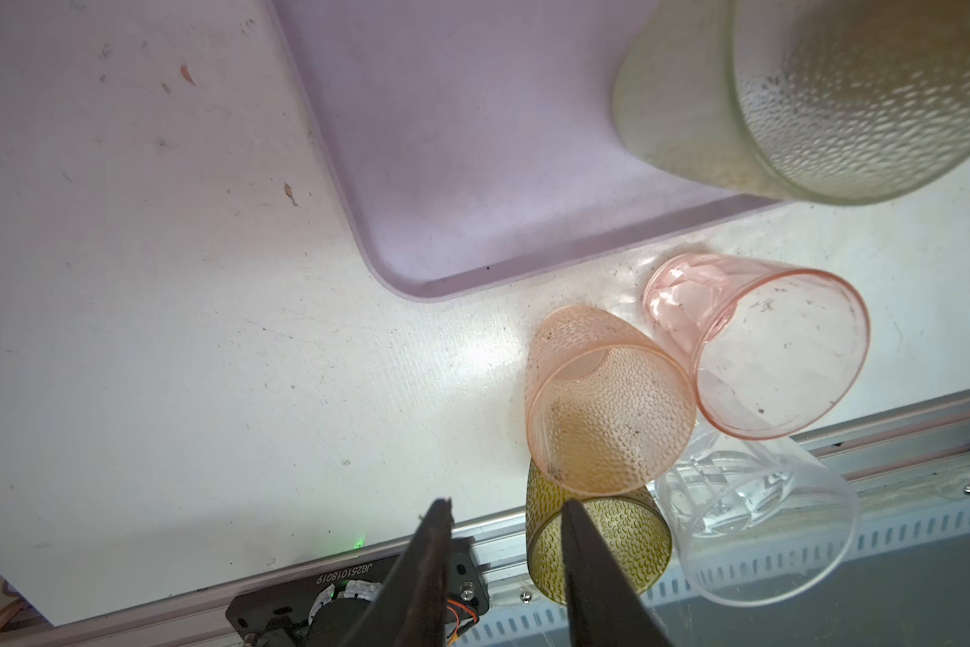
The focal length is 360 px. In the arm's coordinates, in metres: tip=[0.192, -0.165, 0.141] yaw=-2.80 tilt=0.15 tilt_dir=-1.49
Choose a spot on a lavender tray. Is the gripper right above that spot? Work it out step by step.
Lavender tray: pixel (493, 185)
Going straight down, the gripper lands at: (491, 333)
Gap right in the picture ~ 0.002 m
Gap up in the picture ~ 0.081 m
Picture right, in the arm's axes = (cos(yaw), sin(yaw)) = (cos(-2.80), sin(-2.80)) = (-0.942, -0.335)
Picture up, in the arm's axes = (-sin(yaw), cos(yaw)) = (0.335, -0.942)
Move = gap right * picture right + gap up * picture up = 0.002 * (-0.942, -0.335) + 0.081 * (0.335, -0.942) = (0.025, -0.077) m
New position = tip + move = (0.192, -0.165) + (0.025, -0.077) = (0.217, -0.242) m
Distance to move = sqrt(0.025**2 + (-0.077)**2) = 0.081 m
Lined up (within 0.02 m)? 0.081 >= 0.02, so no
